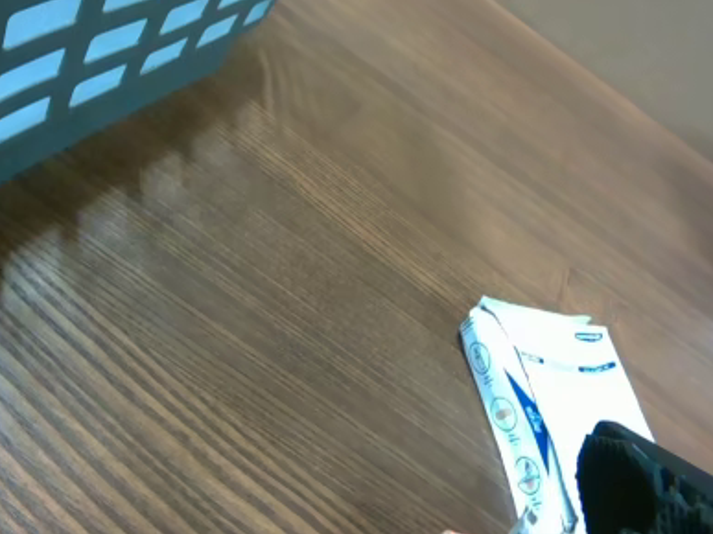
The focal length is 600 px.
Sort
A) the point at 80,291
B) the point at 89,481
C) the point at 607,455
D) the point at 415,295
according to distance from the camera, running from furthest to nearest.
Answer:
the point at 415,295, the point at 80,291, the point at 89,481, the point at 607,455

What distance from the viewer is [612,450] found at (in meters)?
0.092

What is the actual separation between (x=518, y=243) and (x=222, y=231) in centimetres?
19.0

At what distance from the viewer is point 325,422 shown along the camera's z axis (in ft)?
0.796

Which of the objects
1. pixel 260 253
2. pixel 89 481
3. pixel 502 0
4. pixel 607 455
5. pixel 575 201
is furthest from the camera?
pixel 502 0

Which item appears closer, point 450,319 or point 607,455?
point 607,455

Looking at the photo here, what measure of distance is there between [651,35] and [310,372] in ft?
1.568

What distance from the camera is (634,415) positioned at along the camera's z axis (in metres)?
0.296

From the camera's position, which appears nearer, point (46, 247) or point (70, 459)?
point (70, 459)

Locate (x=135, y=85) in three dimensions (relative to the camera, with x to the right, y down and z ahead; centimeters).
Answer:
(-9.3, -7.7, 24.0)

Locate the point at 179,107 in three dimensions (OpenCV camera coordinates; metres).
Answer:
(-0.091, -0.082, 0.296)

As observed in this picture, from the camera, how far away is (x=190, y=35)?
0.241 m

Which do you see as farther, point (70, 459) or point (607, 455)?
point (70, 459)

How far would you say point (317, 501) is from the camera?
0.735 ft

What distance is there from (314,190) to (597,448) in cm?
23.4

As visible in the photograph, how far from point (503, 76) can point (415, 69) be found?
0.096 metres

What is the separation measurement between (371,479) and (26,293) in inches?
5.91

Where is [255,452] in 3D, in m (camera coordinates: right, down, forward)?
(-0.038, 0.069, 0.222)

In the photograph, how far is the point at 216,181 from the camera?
282 millimetres

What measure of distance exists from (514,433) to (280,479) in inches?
4.24

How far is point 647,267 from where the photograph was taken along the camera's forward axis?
432 mm

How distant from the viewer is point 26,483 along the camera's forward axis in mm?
177

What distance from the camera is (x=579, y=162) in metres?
0.468
